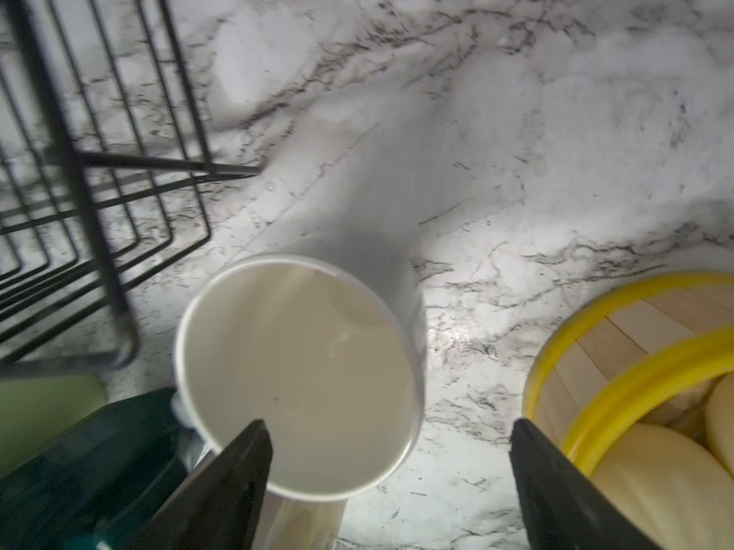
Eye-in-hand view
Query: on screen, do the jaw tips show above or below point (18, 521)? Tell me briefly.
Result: The jaw tips appear above point (18, 521) in the image.
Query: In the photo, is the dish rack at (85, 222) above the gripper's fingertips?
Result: Yep.
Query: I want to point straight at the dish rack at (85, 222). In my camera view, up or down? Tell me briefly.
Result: Looks like up.
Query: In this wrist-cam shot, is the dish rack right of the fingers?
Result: nope
